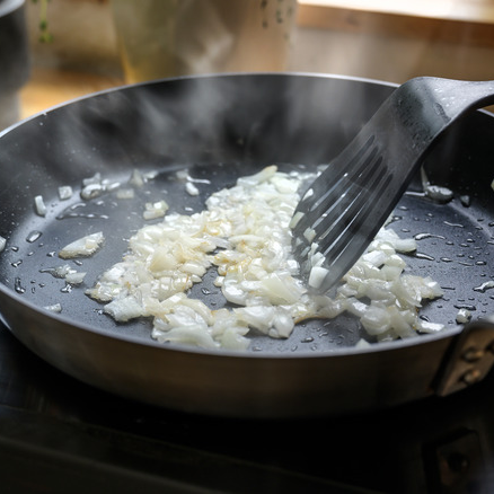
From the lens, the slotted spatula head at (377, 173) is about 51.8cm away.
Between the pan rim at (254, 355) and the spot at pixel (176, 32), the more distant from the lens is the spot at pixel (176, 32).
